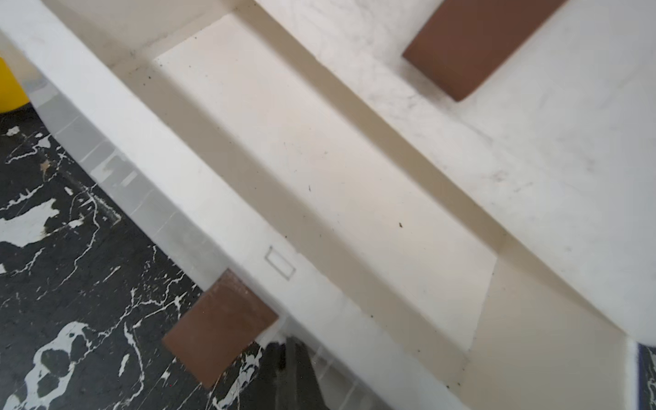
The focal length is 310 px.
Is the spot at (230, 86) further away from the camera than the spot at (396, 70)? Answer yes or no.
yes

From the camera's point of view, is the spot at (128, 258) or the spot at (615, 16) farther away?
the spot at (128, 258)

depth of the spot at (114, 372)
~0.173 m

